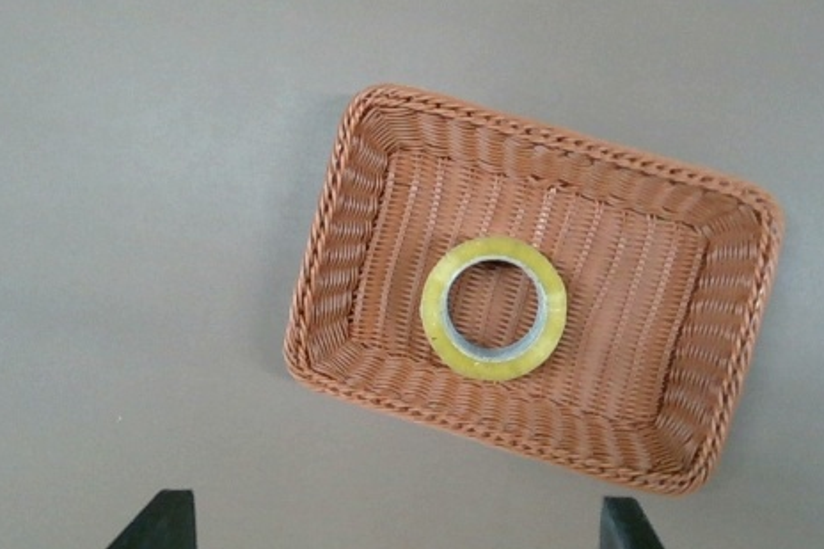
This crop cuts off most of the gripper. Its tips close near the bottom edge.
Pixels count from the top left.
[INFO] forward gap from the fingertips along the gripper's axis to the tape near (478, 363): 40.2 cm
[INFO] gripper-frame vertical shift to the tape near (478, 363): down: 4.7 cm
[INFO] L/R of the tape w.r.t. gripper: right
